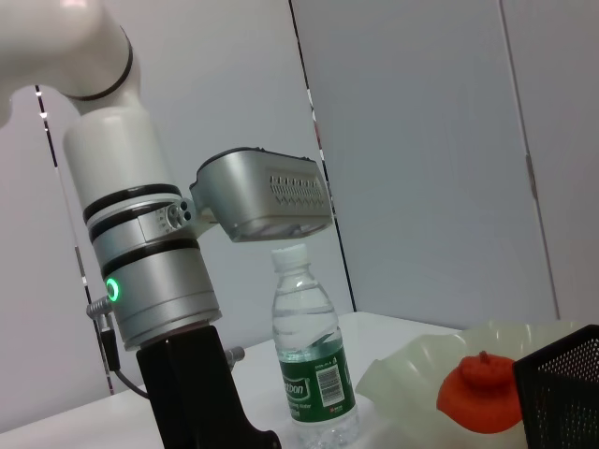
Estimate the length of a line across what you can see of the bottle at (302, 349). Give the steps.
Real size ≈ 5.7 cm
Endpoints: (278, 355), (341, 341)
Apparent size = √((341 − 278)² + (355 − 341)²) = 65 px
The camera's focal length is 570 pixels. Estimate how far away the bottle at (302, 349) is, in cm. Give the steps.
Depth = focal length × real size ÷ apparent size = 570 × 5.7 ÷ 65 = 50.0 cm
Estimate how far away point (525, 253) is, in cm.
63.6
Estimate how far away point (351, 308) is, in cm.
97.9
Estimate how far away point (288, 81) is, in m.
0.942
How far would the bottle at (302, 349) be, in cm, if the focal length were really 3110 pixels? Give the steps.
Depth = focal length × real size ÷ apparent size = 3110 × 5.7 ÷ 65 = 272.7 cm
